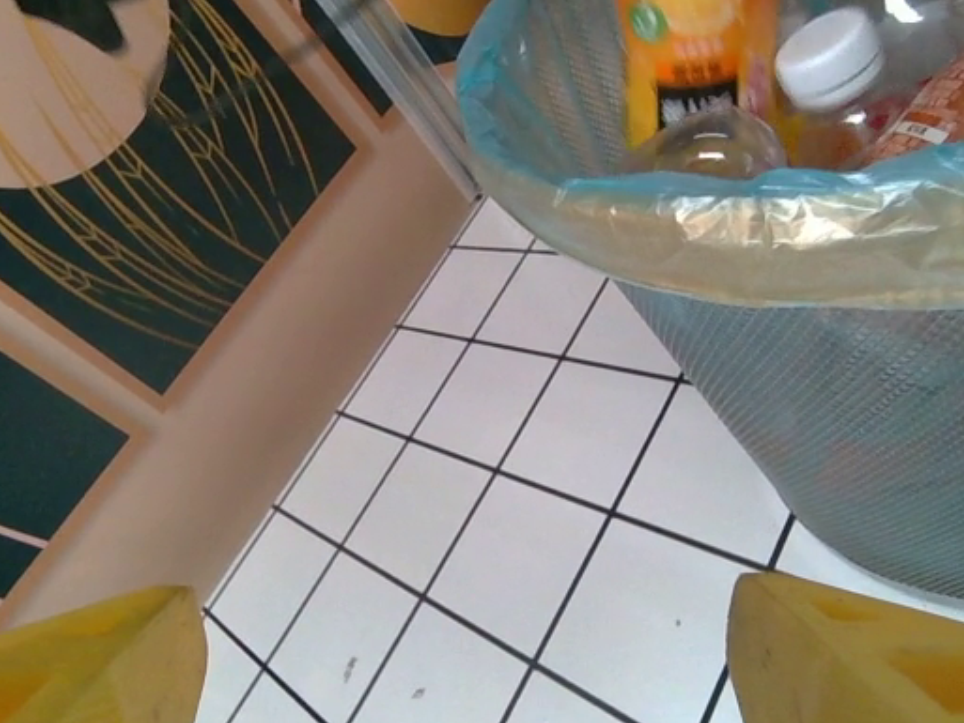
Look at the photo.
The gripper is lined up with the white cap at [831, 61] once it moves 12.5 centimetres to the right and 4.8 centimetres up.
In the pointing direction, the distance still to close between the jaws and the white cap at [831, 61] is 19.3 centimetres.
